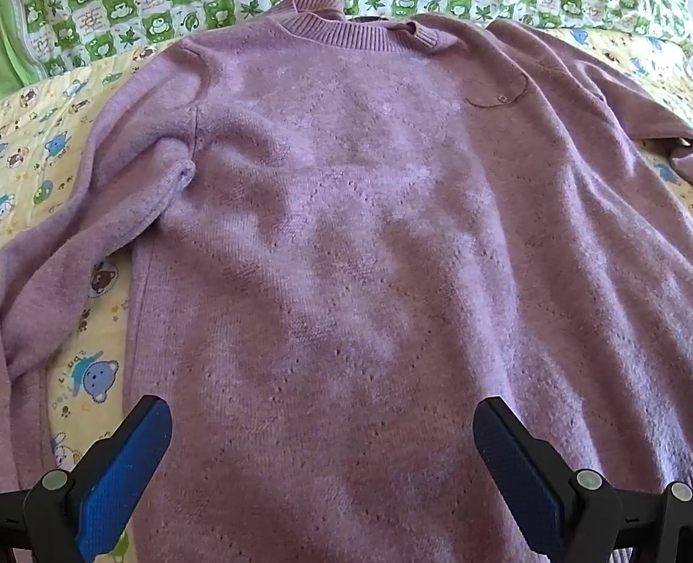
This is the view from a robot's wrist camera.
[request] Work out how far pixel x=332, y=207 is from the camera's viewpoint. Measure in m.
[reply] 0.240 m
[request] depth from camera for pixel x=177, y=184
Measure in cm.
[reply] 23.9 cm
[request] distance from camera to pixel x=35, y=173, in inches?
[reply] 10.5 in
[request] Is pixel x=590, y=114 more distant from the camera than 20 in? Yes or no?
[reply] no
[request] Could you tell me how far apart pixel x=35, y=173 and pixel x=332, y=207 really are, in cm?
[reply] 29.9 cm
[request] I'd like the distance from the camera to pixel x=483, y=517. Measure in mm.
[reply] 135 mm
